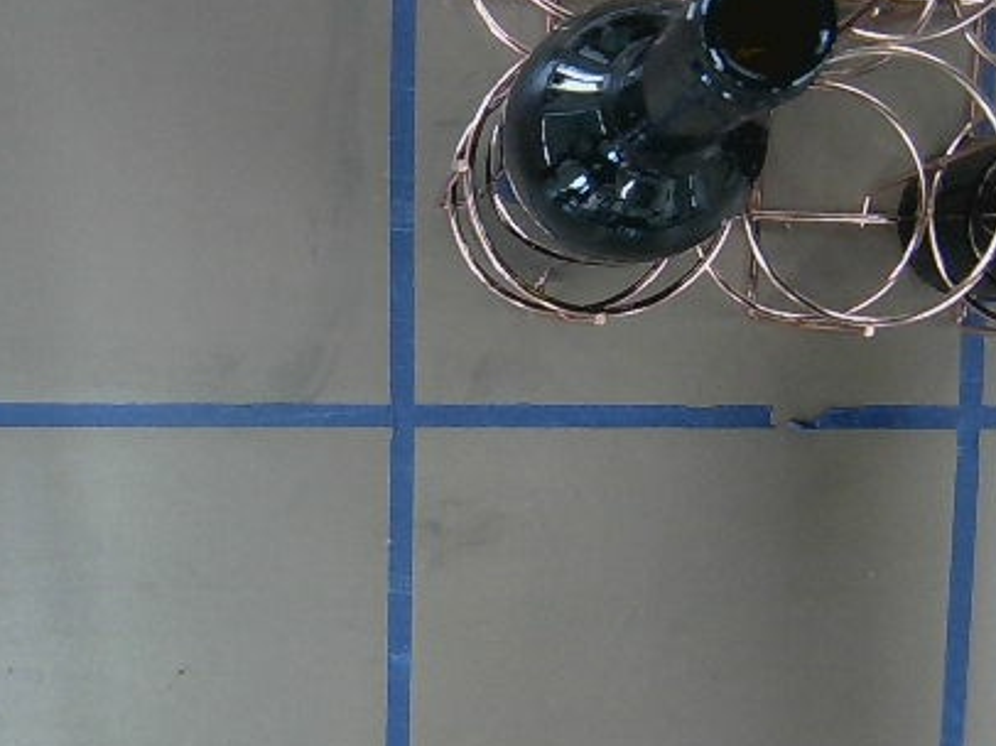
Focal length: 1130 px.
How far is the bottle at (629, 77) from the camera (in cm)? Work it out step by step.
Real size ≈ 6.4 cm
Edges: (550, 34), (763, 151)
Apparent size = √((763 − 550)² + (151 − 34)²) = 243 px
Distance from the camera = focal length × real size ÷ apparent size = 1130 × 6.4 ÷ 243 = 29.8 cm
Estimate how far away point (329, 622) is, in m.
0.479
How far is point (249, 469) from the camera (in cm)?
47.3
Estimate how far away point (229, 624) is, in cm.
47.9
